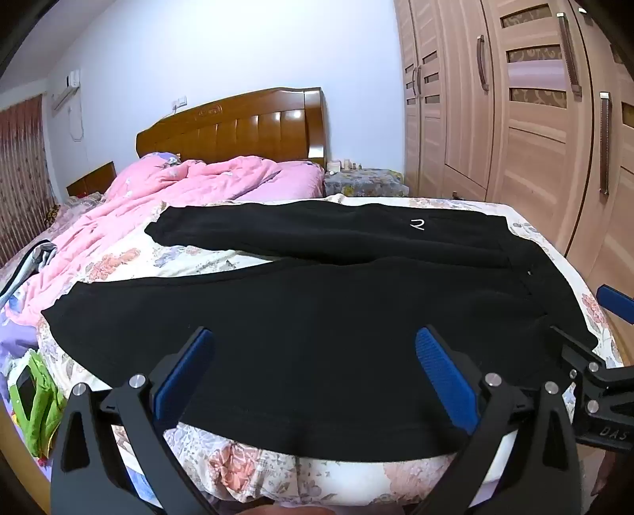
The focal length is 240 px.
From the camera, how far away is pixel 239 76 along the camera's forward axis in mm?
1447

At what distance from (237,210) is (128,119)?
2.426 m

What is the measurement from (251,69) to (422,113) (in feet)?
4.269

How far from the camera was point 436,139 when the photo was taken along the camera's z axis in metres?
1.008

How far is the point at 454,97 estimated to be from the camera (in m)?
0.710

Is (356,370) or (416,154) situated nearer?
(356,370)

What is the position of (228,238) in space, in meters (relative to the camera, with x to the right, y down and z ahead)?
(-0.163, -0.043, 0.433)

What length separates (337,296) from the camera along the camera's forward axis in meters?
0.292

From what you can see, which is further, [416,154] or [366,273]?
[416,154]

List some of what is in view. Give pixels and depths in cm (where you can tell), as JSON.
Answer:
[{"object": "pink quilt", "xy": [178, 190]}, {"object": "wardrobe", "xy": [515, 98]}, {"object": "wooden headboard", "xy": [238, 126], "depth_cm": 156.1}, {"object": "floral bedsheet", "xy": [166, 256], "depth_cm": 45.4}, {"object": "nightstand", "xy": [365, 179], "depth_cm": 149.9}]

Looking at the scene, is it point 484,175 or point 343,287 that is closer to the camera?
point 343,287

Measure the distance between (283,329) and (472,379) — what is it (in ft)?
0.719

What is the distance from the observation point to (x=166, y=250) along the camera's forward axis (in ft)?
1.581

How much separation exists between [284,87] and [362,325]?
72.89 inches

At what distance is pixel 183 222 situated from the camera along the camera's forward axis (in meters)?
0.569

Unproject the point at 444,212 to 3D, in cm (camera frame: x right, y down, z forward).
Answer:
(26.7, -10.2, 45.3)

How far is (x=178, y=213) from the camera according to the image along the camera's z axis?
61.0 centimetres

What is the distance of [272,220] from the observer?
0.479m
